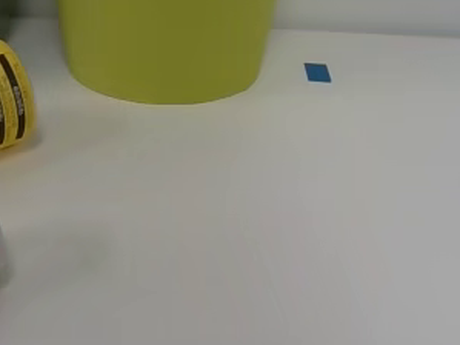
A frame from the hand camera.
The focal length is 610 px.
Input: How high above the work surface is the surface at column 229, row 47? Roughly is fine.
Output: 40 millimetres
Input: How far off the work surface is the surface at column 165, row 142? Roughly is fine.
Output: 0 millimetres
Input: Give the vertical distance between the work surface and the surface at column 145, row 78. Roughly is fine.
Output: 19 millimetres
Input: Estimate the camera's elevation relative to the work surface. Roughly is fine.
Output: 194 millimetres
